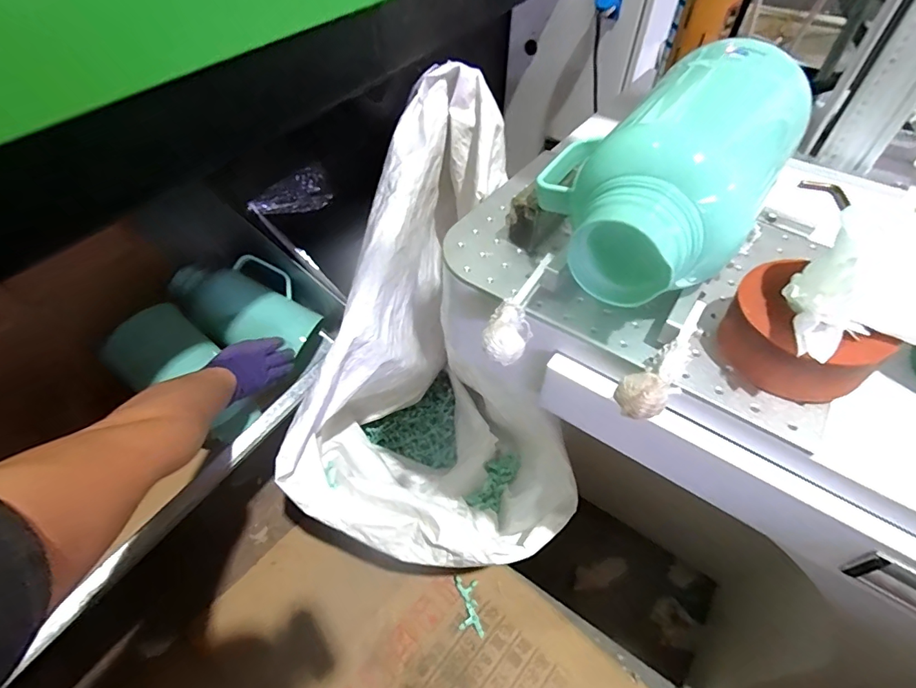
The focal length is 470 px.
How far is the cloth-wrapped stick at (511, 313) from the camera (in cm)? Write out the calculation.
Opposite edges: (549, 253), (495, 361)
Actual size ≈ 9.9 cm
Apparent size = √((549 - 495)² + (361 - 253)²) = 121 px
Depth = focal length × actual size / apparent size = 470 × 9.9 / 121 = 38.5 cm
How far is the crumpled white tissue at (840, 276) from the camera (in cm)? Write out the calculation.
Opposite edges: (915, 214), (798, 354)
Actual size ≈ 11.9 cm
Apparent size = √((915 - 798)² + (354 - 214)²) = 182 px
Depth = focal length × actual size / apparent size = 470 × 11.9 / 182 = 30.7 cm
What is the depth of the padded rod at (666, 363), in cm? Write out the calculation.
Opposite edges: (704, 305), (614, 401)
Actual size ≈ 9.5 cm
Apparent size = √((704 - 614)² + (401 - 305)²) = 132 px
Depth = focal length × actual size / apparent size = 470 × 9.5 / 132 = 33.8 cm
